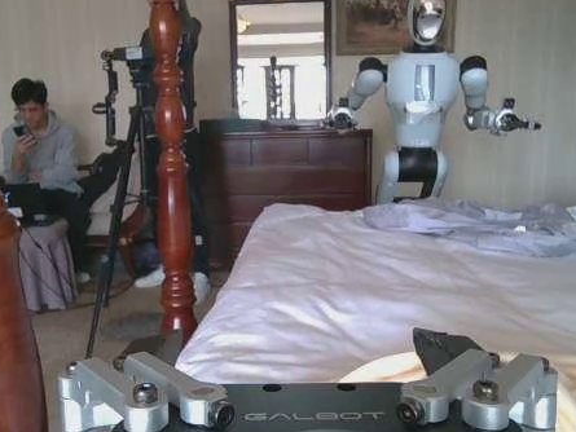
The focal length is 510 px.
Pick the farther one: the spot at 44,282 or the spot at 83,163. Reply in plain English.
The spot at 83,163 is further away.

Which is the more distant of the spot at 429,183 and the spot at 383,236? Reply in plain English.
The spot at 429,183, I'd say.

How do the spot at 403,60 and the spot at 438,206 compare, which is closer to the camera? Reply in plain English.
The spot at 438,206 is nearer the lens.

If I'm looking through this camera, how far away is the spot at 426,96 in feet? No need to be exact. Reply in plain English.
Its depth is about 7 ft.

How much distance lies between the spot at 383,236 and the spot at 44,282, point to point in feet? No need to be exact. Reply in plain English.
Best guess: 6 ft.

